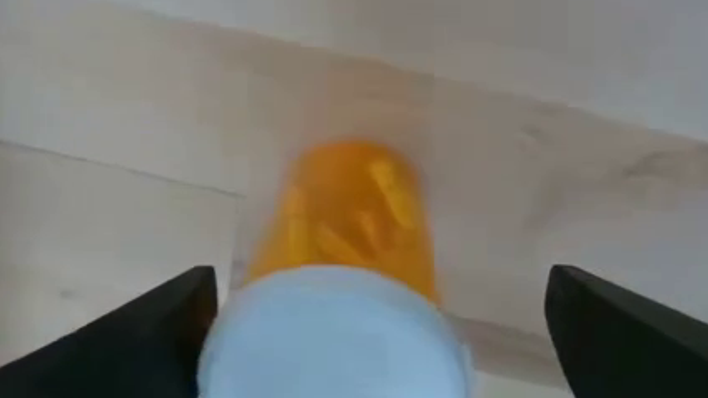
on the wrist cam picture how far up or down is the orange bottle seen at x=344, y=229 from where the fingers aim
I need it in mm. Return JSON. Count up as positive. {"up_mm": 14}
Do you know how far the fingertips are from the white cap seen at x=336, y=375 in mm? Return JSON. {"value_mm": 30}
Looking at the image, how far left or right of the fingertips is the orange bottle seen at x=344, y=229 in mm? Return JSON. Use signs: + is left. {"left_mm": 8}
